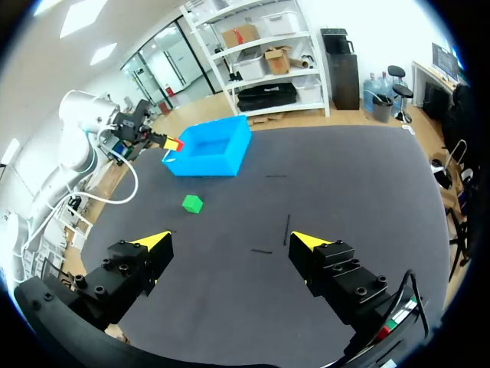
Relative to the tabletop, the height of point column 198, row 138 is 2.6 centimetres.
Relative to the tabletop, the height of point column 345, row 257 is 17.6 centimetres.
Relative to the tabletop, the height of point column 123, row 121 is 23.9 centimetres.
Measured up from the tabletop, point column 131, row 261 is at 21.7 centimetres.
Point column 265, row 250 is 0.0 centimetres above the tabletop.
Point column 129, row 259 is 21.8 centimetres above the tabletop.
